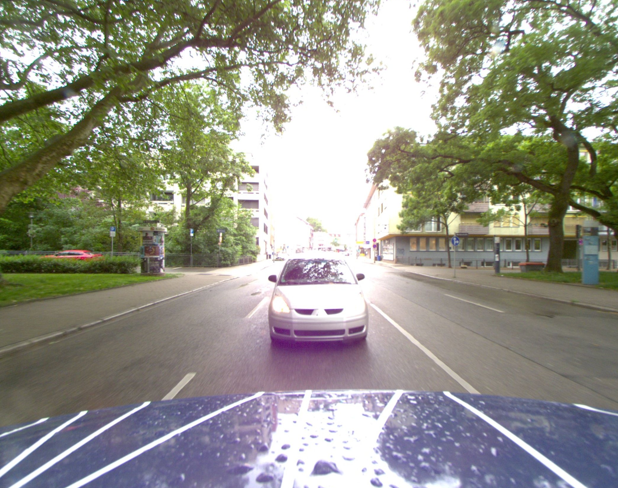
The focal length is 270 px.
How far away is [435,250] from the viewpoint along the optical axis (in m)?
35.4

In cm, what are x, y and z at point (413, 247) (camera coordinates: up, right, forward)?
(-48, 1381, 3556)

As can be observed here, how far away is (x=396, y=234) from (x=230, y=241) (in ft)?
67.4

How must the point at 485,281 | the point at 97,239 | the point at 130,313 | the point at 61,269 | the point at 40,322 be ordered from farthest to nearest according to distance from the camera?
the point at 97,239, the point at 61,269, the point at 485,281, the point at 130,313, the point at 40,322

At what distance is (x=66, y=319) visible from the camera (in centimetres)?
649

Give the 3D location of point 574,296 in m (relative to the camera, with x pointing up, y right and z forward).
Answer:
(-1.96, 9.97, 10.01)

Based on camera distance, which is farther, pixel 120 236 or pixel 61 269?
pixel 120 236

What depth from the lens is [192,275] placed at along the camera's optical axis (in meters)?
18.3

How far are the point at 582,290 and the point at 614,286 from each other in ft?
2.99

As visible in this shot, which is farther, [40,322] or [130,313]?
[130,313]

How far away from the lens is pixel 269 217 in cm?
6385

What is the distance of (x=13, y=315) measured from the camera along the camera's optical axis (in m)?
6.59

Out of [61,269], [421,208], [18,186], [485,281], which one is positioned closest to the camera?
[18,186]

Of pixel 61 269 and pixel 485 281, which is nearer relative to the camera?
pixel 485 281

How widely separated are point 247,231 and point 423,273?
23.3 metres

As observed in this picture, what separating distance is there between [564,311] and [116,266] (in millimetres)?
22248

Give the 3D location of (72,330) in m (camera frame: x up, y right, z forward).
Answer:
(-1.87, -5.12, 5.75)

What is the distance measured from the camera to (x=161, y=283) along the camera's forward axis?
13.3 metres

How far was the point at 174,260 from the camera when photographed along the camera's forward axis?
24.5 metres

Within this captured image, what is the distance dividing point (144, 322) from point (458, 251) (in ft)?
123

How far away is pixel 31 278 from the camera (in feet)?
45.5

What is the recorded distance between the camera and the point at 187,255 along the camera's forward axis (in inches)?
1011

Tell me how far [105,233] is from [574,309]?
1368 inches
